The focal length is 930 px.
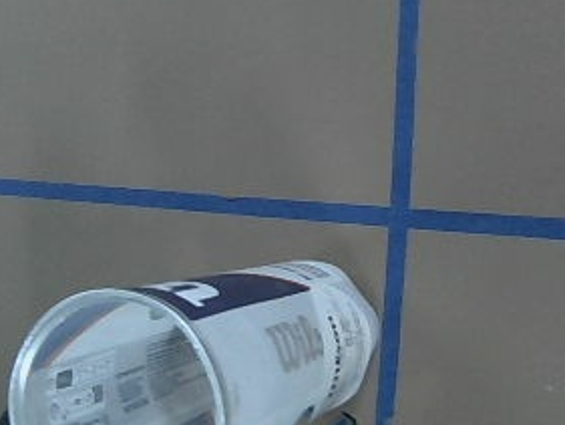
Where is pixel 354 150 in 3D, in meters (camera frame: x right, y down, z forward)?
(0.037, -0.032, 0.478)

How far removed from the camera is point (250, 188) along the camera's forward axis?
0.50 metres

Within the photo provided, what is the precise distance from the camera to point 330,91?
0.48m

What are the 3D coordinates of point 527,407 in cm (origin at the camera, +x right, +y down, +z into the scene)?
(11.6, 9.3, 44.3)

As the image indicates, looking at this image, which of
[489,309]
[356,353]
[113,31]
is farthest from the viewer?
[113,31]

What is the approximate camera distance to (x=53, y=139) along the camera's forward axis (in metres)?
0.56

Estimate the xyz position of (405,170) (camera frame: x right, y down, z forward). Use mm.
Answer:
(61, -21, 467)

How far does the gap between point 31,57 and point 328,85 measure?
19.5 centimetres

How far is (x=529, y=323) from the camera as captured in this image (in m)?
0.44

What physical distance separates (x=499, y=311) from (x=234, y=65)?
7.53 inches

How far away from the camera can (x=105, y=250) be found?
540 mm

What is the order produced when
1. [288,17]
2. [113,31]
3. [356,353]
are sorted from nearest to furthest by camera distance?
1. [356,353]
2. [288,17]
3. [113,31]

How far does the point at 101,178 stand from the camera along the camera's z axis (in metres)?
0.54

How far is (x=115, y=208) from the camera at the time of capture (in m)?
0.54

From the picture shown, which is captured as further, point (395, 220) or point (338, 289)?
point (395, 220)

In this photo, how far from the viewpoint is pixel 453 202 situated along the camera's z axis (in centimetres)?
45.8

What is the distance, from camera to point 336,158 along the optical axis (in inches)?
18.98

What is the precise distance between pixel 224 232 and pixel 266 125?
0.206 feet

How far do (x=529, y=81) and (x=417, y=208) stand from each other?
0.08 m

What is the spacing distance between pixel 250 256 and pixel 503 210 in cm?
13.7

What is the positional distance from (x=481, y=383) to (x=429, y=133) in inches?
4.90

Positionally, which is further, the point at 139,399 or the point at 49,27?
the point at 49,27

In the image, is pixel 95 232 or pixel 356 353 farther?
pixel 95 232
